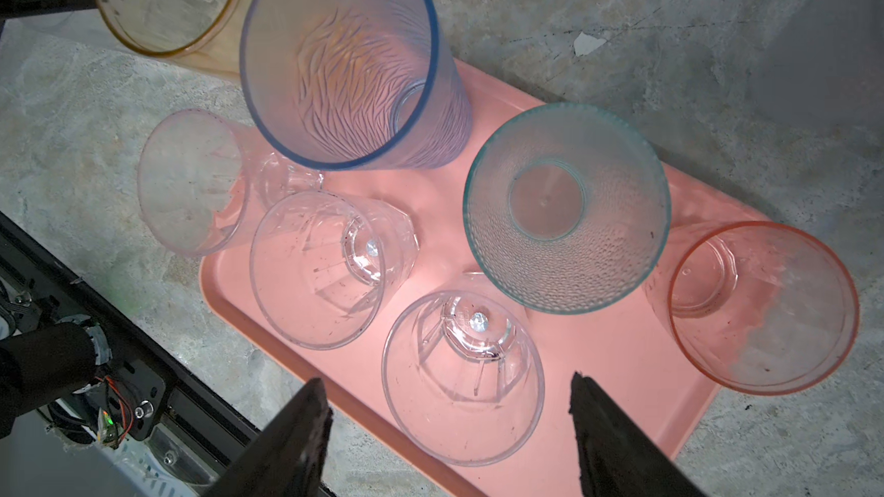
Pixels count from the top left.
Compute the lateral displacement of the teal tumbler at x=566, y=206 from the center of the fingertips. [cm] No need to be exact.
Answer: 5 centimetres to the right.
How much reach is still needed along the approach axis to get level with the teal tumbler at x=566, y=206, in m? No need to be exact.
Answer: About 0.06 metres.
